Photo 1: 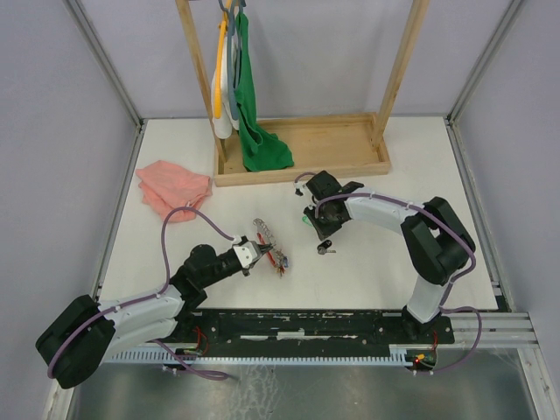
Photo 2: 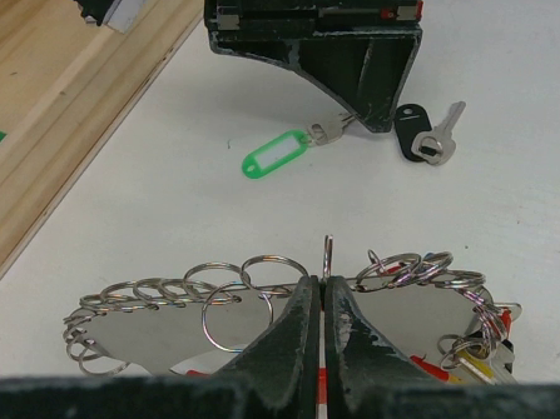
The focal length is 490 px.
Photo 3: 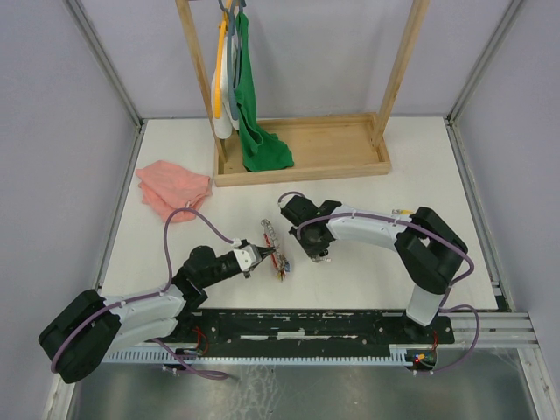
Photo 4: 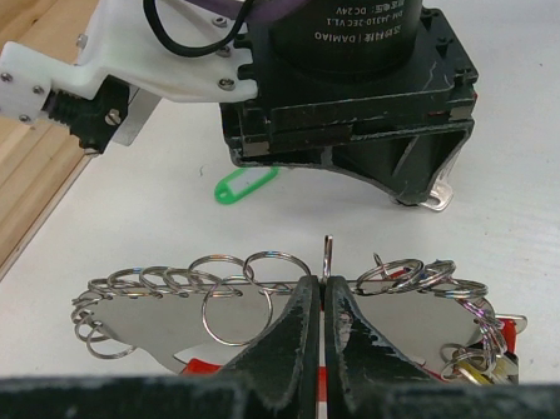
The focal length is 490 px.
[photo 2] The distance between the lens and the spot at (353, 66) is 0.25 m.
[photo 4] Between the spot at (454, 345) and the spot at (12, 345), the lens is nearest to the spot at (454, 345).
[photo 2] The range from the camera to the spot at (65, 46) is 0.49 m.
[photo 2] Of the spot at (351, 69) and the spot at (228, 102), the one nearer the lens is the spot at (351, 69).
